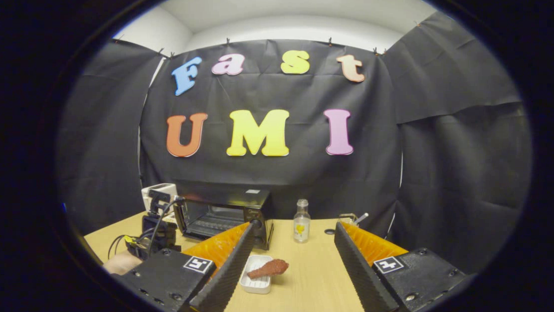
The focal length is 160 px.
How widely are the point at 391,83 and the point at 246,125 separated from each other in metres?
1.062

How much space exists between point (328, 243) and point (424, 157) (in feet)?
2.290

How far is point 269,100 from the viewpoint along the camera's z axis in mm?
908

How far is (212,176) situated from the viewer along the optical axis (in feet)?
2.902

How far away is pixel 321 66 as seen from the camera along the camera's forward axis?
888mm

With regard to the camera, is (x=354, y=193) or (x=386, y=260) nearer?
(x=386, y=260)

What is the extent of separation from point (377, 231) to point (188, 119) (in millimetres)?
1507

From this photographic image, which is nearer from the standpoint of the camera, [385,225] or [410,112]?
[410,112]

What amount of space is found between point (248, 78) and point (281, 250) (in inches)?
42.26

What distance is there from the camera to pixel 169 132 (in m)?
0.877

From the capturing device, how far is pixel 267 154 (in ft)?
2.921

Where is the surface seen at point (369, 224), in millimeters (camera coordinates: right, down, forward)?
(582, 496, 811)

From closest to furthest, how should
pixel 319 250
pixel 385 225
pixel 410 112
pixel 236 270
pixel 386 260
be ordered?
pixel 386 260 < pixel 236 270 < pixel 319 250 < pixel 410 112 < pixel 385 225

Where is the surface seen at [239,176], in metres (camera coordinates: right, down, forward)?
(-0.217, 0.130, 0.886)

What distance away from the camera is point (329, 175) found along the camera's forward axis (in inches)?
33.60

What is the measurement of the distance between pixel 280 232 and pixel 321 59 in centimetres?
121.0

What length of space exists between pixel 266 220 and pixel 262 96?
2.563 feet

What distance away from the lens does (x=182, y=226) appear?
0.491m

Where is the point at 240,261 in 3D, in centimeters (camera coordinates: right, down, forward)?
(-2.9, 8.5, 8.9)

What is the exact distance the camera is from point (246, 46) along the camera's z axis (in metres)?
0.929

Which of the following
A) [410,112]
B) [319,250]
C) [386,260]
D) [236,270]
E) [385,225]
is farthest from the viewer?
[385,225]

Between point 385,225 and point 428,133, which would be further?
point 385,225

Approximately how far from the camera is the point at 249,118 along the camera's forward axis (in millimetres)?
909
